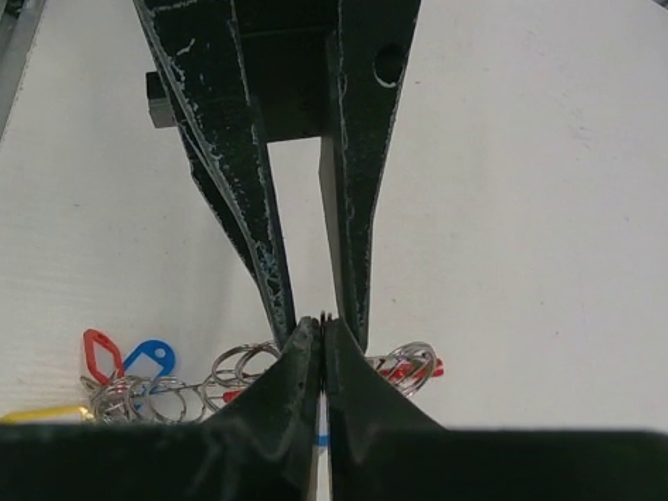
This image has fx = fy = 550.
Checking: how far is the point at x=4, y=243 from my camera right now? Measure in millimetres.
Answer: 279 millimetres from the camera.
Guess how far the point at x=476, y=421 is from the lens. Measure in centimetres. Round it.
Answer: About 38 centimetres from the camera.
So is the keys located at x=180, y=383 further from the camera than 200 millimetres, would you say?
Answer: yes
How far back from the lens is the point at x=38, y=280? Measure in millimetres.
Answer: That's 281 millimetres.
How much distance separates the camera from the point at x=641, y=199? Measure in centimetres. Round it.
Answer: 57 centimetres from the camera.
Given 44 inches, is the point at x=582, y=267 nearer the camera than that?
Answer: yes
